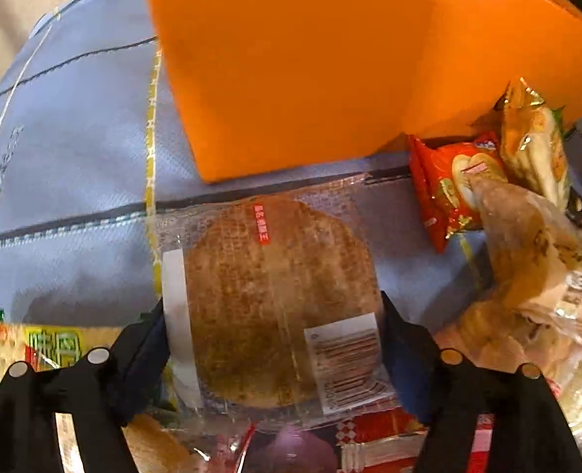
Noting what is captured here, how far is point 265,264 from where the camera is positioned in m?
0.10

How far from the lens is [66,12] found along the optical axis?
0.628ft

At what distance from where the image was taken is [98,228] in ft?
0.39

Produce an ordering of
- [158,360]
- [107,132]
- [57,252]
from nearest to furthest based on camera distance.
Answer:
[158,360], [57,252], [107,132]

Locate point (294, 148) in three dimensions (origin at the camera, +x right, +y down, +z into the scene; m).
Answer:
(0.002, -0.038, 0.128)

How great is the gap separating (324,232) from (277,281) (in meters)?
0.02

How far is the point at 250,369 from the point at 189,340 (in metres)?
0.02

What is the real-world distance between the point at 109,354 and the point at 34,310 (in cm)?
7.5

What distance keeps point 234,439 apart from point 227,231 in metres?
0.08

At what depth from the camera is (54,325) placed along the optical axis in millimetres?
100

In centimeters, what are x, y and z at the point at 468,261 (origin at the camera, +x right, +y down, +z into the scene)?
(9.0, 1.4, 13.5)

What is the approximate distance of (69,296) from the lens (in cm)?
10.6

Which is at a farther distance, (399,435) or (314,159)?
(314,159)

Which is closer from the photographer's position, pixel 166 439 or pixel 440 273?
pixel 166 439

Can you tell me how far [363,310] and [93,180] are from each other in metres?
0.14

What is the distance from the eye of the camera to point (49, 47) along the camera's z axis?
168mm

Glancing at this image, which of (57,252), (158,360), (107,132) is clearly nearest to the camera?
(158,360)

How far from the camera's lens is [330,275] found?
9.7 centimetres

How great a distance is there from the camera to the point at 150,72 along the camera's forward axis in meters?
0.16

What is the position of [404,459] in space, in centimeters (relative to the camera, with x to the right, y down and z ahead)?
(4.8, 9.2, 9.3)

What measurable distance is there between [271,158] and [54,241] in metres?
0.11

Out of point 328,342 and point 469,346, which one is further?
point 469,346

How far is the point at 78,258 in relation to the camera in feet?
0.37
